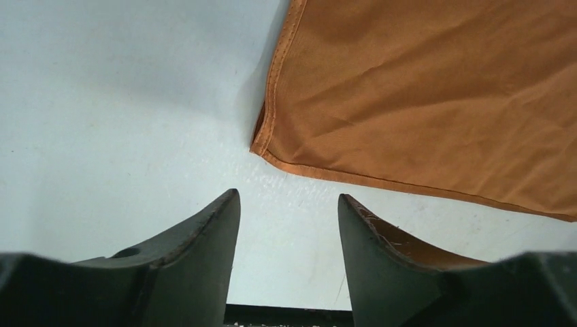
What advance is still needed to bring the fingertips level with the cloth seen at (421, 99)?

Still 95 mm.

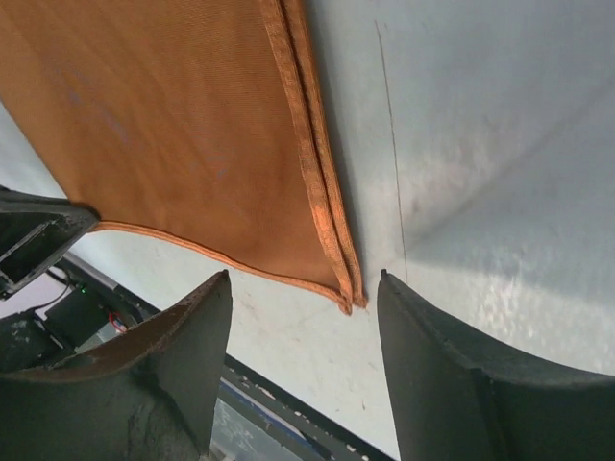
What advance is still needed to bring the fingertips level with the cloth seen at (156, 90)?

Still 73 mm.

